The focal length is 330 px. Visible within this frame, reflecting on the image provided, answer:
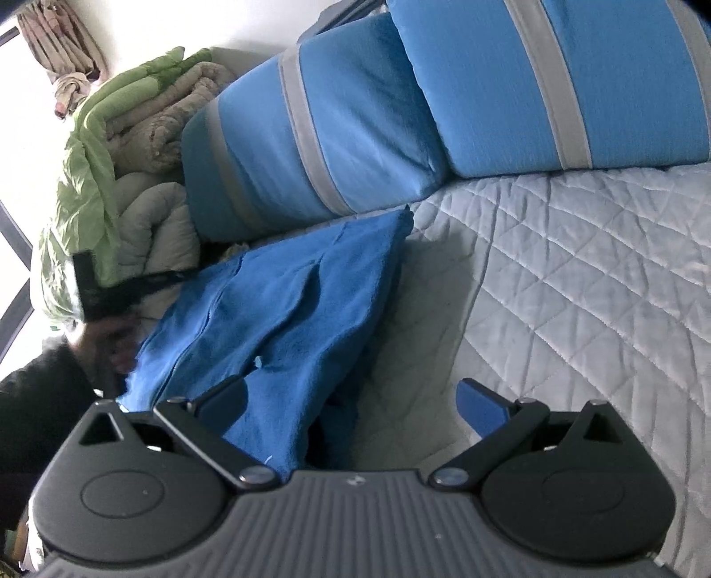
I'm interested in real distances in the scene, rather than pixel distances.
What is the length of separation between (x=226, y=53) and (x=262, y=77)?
53.5cm

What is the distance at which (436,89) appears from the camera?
1.170ft

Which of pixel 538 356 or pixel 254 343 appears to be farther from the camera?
pixel 254 343

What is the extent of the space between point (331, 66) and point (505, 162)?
287mm

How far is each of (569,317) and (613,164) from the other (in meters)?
0.229

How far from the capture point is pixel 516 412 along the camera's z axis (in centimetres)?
8.7

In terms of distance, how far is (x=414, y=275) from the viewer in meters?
0.351

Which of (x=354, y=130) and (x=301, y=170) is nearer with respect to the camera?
(x=354, y=130)

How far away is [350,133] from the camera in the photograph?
0.436 m

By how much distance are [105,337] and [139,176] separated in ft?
1.730

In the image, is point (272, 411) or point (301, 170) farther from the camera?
point (301, 170)

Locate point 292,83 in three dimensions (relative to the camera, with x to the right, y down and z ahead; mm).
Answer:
(-96, -347, 441)

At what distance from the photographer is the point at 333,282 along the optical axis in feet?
1.044

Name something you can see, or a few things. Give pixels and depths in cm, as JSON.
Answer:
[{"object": "quilted grey bed", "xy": [577, 276], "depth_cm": 23.9}]

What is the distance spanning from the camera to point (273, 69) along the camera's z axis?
1.467 ft

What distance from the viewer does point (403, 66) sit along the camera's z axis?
0.372 m

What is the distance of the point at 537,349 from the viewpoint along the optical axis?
220mm

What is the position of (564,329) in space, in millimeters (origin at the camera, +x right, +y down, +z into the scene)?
(162, 22, 216)
